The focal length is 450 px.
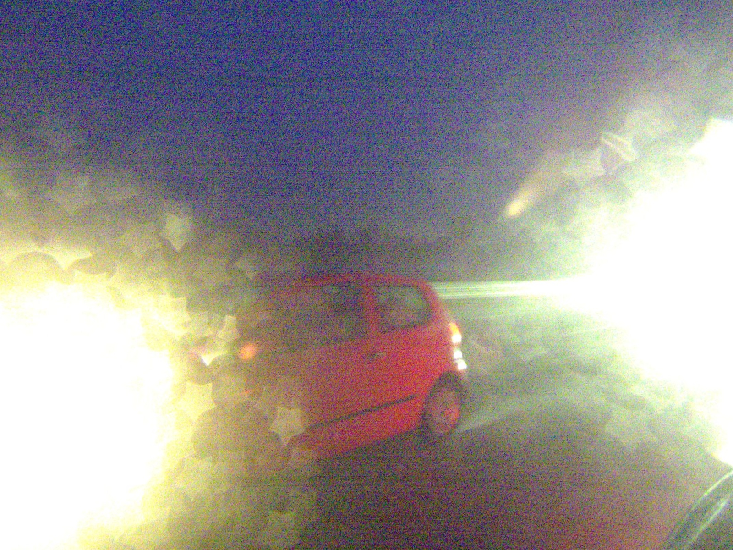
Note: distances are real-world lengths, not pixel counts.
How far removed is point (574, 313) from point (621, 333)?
564 centimetres

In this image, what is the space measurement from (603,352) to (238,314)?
24.3ft

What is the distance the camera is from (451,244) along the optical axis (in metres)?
1.32

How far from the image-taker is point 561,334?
11322mm

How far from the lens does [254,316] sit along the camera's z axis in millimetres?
3997

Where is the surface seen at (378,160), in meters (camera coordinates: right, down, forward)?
(0.06, -0.56, 2.30)

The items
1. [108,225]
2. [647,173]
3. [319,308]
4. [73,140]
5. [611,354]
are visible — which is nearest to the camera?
[647,173]

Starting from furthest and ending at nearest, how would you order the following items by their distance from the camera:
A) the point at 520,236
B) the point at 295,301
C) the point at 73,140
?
the point at 73,140, the point at 295,301, the point at 520,236

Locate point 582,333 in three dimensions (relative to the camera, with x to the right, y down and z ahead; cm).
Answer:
(534, 139, 1149)

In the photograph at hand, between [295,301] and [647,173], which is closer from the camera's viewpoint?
[647,173]

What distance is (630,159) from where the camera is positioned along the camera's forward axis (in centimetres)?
274

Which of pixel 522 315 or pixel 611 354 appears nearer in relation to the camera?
pixel 611 354

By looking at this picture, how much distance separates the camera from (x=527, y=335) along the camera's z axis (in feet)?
35.8

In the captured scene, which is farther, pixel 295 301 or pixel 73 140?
pixel 73 140

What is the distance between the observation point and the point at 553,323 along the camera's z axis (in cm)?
1356

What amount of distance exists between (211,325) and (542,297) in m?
24.0

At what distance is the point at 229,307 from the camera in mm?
4120

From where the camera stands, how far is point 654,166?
251 cm

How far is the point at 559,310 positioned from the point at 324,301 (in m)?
16.9

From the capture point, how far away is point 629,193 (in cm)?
269

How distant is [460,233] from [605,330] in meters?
12.5

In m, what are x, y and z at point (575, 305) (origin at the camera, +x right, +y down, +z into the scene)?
(9.40, 1.33, 20.95)

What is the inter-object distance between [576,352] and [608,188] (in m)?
6.96
